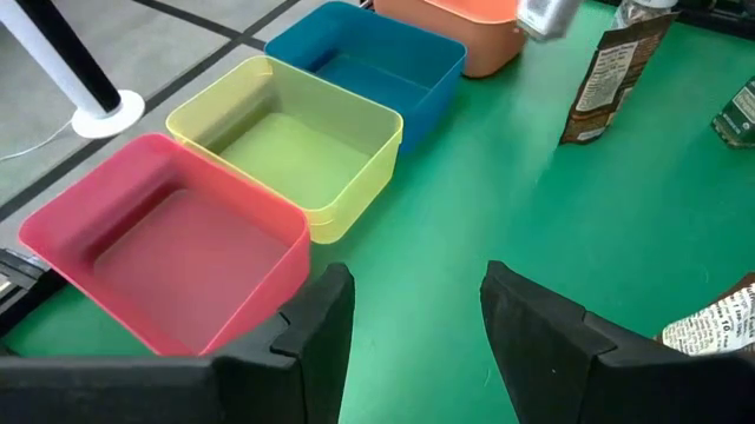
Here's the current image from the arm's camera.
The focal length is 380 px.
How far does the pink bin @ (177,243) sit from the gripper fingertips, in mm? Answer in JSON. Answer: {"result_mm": 299}
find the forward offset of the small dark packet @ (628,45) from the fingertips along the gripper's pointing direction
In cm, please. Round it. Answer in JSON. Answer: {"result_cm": 25}
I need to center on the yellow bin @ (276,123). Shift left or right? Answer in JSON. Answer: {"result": "left"}
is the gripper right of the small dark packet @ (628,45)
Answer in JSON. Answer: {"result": false}
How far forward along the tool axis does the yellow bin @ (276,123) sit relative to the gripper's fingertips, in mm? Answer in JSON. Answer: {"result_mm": 333}
